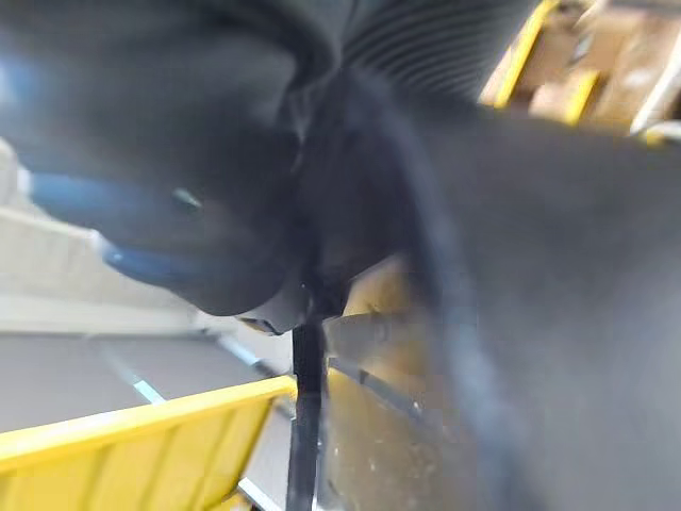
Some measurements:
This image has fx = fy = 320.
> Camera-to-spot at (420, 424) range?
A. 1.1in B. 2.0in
B
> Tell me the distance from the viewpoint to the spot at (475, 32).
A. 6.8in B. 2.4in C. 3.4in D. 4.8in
B
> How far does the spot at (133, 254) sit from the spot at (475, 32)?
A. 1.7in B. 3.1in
B
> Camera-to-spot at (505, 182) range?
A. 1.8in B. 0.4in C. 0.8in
A
